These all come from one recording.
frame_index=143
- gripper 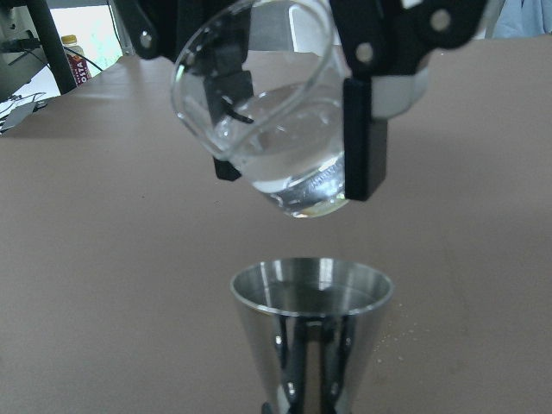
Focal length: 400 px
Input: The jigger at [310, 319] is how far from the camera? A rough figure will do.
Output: 4 inches
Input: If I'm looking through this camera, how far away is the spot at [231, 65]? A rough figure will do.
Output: 5 inches
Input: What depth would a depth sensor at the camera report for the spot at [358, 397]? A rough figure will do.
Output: 10 inches
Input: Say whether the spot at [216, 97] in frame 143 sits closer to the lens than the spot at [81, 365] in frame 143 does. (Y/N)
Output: Y
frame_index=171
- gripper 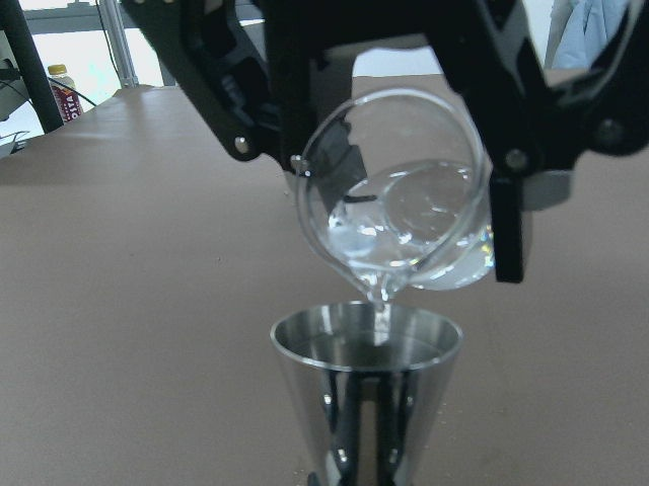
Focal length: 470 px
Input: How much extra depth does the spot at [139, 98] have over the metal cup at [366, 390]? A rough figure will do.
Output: 38 inches
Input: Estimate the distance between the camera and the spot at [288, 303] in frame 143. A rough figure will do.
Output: 6 inches
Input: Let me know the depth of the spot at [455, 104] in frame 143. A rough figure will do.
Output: 27 inches
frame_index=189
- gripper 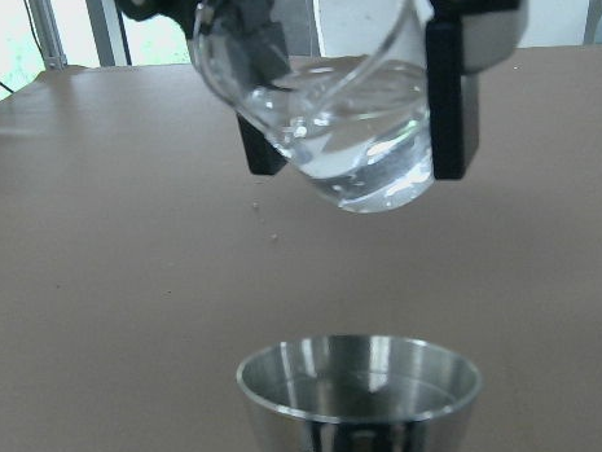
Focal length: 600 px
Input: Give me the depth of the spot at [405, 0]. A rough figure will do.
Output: 5 inches
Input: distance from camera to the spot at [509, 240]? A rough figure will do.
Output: 20 inches
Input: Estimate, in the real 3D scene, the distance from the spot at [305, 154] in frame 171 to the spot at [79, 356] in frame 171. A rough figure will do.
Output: 12 inches
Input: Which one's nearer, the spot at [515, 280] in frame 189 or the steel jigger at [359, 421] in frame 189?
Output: The steel jigger at [359, 421] in frame 189
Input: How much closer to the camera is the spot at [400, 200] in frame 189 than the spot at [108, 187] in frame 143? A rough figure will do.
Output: 15 inches
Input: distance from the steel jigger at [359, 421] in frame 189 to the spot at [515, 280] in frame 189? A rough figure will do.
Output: 15 inches
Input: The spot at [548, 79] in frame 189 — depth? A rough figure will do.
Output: 37 inches
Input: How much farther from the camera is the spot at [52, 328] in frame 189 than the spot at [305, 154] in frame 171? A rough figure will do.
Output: 12 inches
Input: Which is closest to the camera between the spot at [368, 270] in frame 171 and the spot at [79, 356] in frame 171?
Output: The spot at [368, 270] in frame 171
